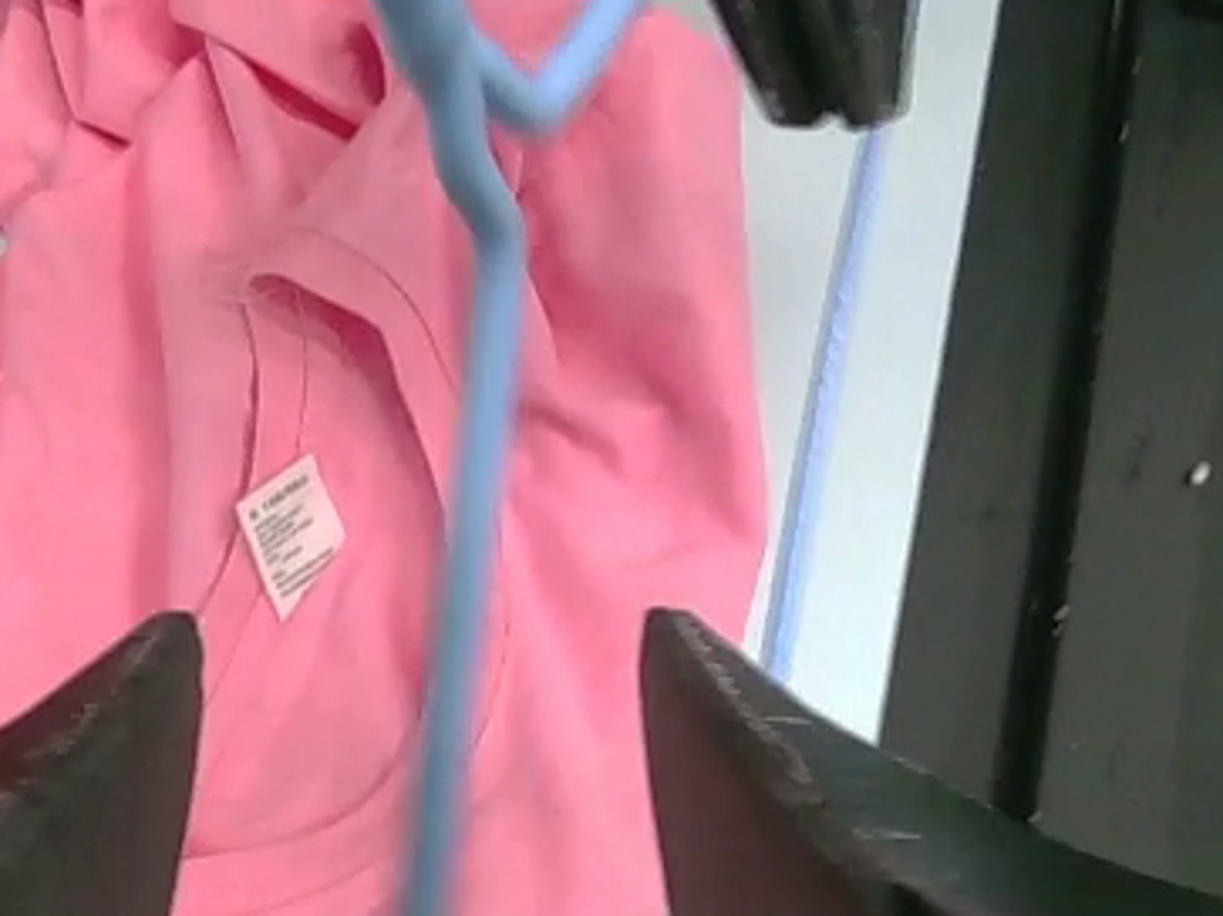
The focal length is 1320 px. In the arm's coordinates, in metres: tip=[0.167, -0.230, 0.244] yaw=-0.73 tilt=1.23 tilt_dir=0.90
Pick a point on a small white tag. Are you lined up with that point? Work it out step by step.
Small white tag: at (291, 523)
Where the gripper would land if it went straight down: (567, 819)
Offset right in the image ≈ -0.076 m
Offset up in the image ≈ 0.085 m
Image right, in the arm's axes = (cos(yaw), sin(yaw)) = (cos(-0.73), sin(-0.73)) = (0.745, -0.667)
Image up, in the arm's axes = (-sin(yaw), cos(yaw)) = (0.667, 0.745)
Move = offset right × image right + offset up × image up = -0.076 × (0.745, -0.667) + 0.085 × (0.667, 0.745) = (0.000, 0.114) m
Target = tip + move = (0.167, -0.230) + (0.000, 0.114) = (0.167, -0.116) m
Length of the move = √(0.000² + 0.114²) = 0.114 m
Lined up (within 0.02 m)? 0.114 ≥ 0.02, so no
